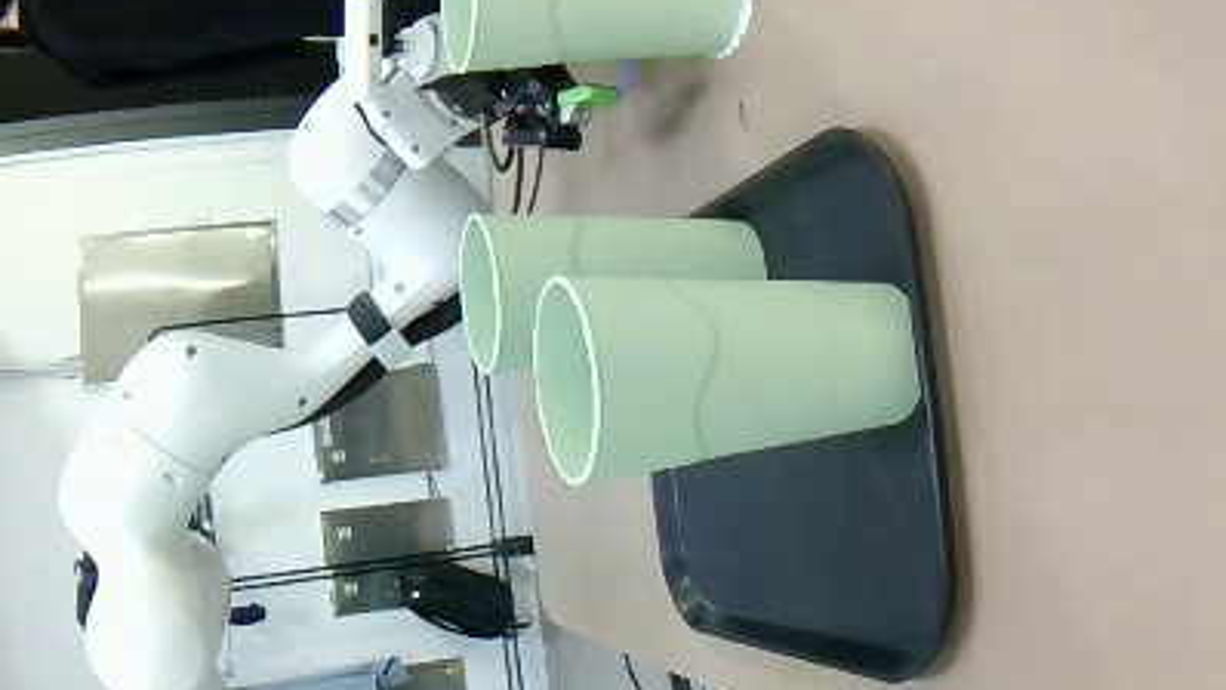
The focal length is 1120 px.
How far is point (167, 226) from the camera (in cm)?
415.0
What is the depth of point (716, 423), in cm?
44.8
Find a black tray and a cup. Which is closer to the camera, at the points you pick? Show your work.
Black tray: pixel (802, 552), depth ~ 61.1 cm
Cup: pixel (660, 371), depth ~ 42.8 cm
Compare the depths: 42.8 < 61.1
Closer to the camera: cup
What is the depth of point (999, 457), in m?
0.439
